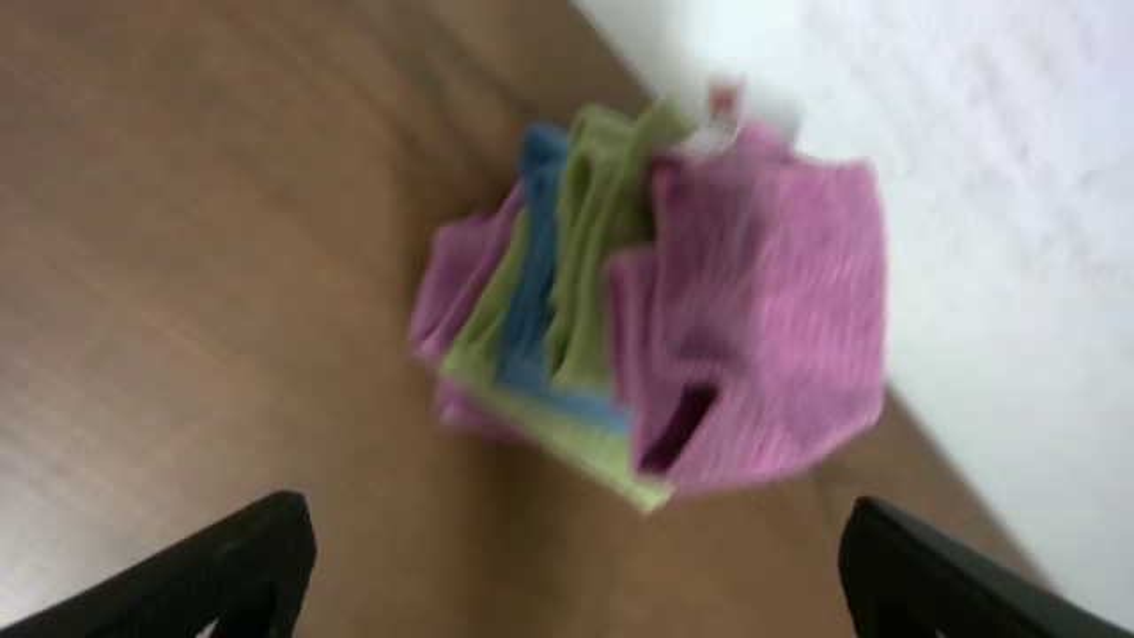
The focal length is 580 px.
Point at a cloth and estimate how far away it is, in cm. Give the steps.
Location: (746, 302)
Edge pixels: (733, 147), (767, 479)
Size in pixels = √((767 − 733)² + (479 − 147)²) = 334 px
Actual size ≈ 12.6 cm
Distance from the camera = focal length × actual size / size in pixels = 580 × 12.6 / 334 = 21.9 cm
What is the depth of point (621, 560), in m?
0.340
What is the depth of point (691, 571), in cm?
36.5
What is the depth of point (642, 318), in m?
0.195
